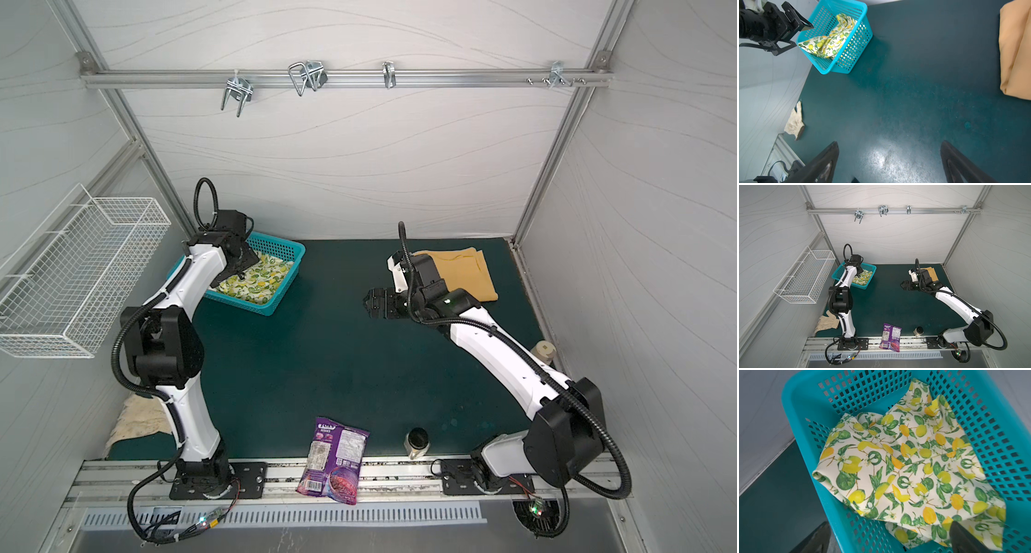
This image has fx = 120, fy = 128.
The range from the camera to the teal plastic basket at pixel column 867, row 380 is 22 centimetres.
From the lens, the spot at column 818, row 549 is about 8 centimetres away.
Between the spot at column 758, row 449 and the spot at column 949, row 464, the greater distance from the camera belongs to the spot at column 758, row 449.
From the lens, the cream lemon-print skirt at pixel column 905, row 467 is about 20 centimetres away.
